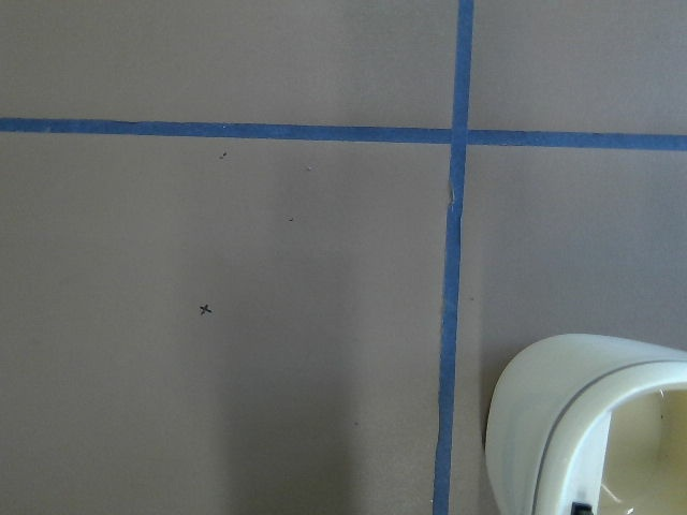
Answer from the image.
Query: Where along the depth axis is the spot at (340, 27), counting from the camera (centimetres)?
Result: 34.2 centimeters, roughly.
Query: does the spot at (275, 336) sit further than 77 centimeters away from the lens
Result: No.
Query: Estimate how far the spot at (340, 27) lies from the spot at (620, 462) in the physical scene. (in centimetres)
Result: About 34.4 centimeters, straight-line.
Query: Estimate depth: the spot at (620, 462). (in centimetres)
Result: The camera is 31.9 centimeters from the spot at (620, 462).
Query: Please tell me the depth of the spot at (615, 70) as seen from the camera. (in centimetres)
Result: Estimated at 32.9 centimeters.
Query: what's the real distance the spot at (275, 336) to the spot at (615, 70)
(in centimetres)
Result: 29.1 centimeters
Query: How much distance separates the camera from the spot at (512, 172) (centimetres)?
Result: 33.3 centimeters.
